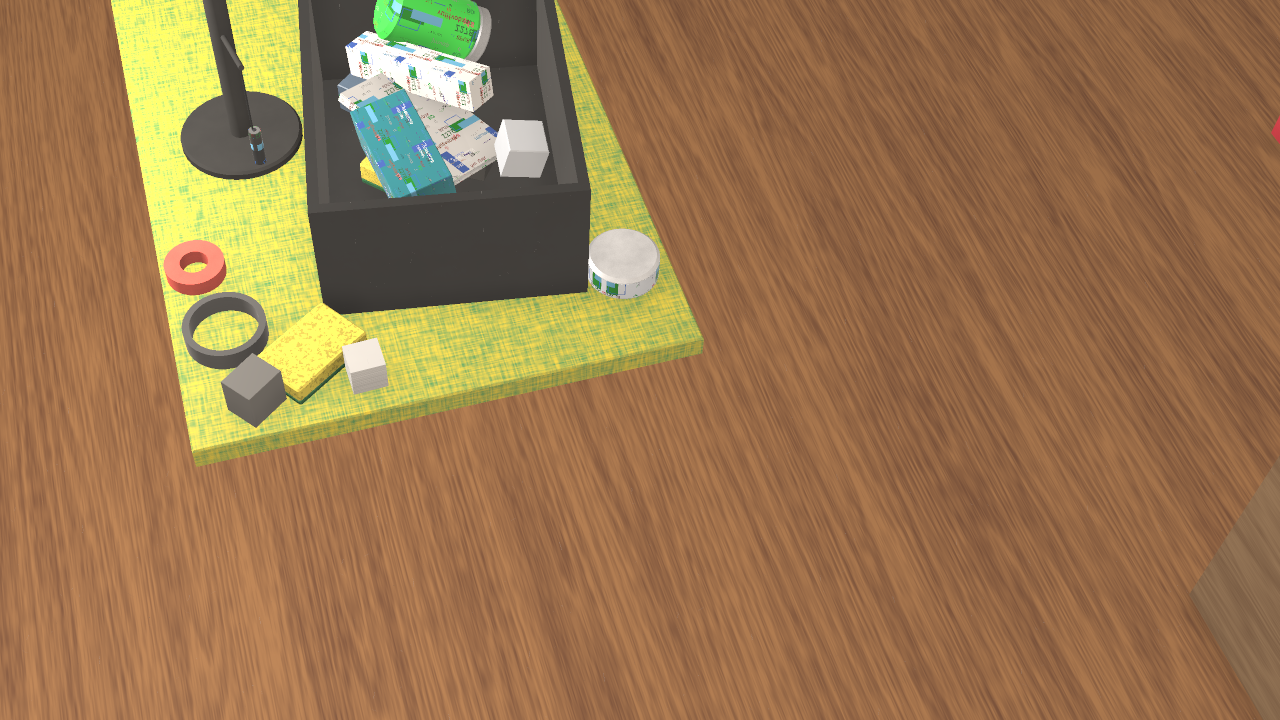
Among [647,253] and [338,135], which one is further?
[338,135]

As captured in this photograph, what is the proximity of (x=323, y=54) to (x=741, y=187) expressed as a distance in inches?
55.38

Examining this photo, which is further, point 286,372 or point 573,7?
point 573,7

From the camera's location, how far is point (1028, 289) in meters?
3.13

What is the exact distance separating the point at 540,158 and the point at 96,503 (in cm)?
131.3

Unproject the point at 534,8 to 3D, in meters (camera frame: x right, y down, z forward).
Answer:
(-0.132, -0.441, 1.992)

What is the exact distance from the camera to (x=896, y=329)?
3054 mm

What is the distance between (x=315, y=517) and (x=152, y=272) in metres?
0.66

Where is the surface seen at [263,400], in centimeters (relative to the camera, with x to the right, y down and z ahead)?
(-40.0, 4.3, 168.5)

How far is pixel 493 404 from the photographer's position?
2.90 m

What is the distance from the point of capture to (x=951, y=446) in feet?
9.49

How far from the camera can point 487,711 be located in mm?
2531

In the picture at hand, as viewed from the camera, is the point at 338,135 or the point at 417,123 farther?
the point at 338,135

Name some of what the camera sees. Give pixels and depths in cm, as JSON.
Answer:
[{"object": "jar", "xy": [436, 25], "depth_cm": 187.4}]

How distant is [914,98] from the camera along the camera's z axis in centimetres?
345.5

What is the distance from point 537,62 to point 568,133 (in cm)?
32.9

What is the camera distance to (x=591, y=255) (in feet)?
6.00

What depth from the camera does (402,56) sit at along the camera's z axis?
1857mm
